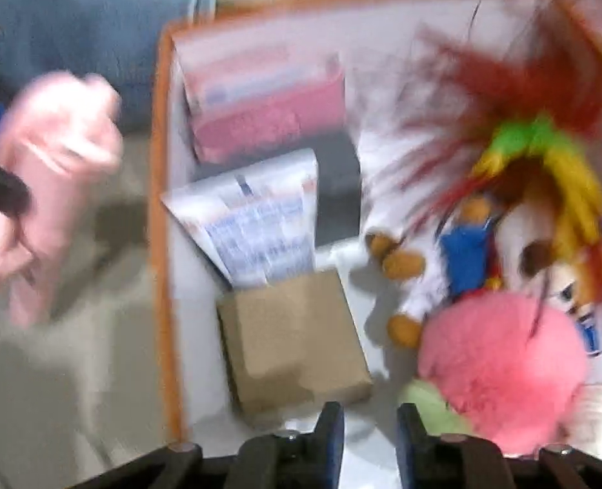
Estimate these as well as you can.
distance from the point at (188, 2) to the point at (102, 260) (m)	0.18
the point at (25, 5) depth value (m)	0.27
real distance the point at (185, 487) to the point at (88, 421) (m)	0.20
